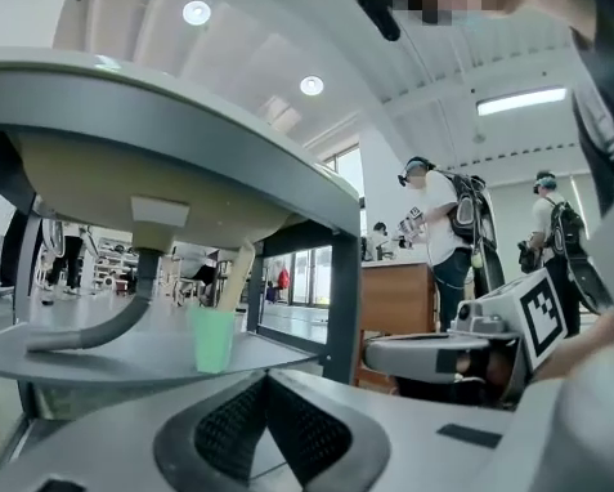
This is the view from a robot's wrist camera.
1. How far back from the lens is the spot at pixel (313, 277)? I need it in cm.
500.3 cm, roughly.
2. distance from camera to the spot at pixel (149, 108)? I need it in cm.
Approximately 13.9 cm.
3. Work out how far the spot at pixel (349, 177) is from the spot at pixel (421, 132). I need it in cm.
Looks like 244.9 cm.
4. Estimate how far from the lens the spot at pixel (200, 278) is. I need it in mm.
The spot at pixel (200, 278) sits about 2293 mm away.
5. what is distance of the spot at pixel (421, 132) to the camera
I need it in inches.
101.7 in or so.
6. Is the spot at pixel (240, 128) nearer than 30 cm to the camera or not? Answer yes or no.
Yes
